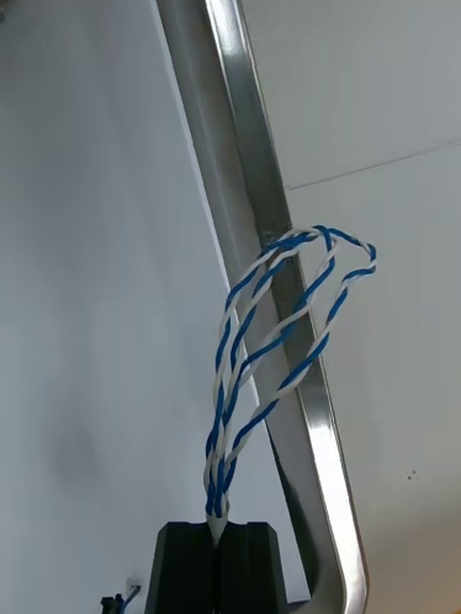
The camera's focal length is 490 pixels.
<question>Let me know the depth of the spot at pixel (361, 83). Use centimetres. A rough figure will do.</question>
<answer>19 centimetres</answer>
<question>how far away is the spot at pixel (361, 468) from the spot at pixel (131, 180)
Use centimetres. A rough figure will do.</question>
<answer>16 centimetres</answer>
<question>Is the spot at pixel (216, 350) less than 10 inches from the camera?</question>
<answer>yes</answer>
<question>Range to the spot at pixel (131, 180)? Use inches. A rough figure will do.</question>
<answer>7 inches</answer>
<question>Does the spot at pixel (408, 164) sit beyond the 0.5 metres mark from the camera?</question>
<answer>no</answer>
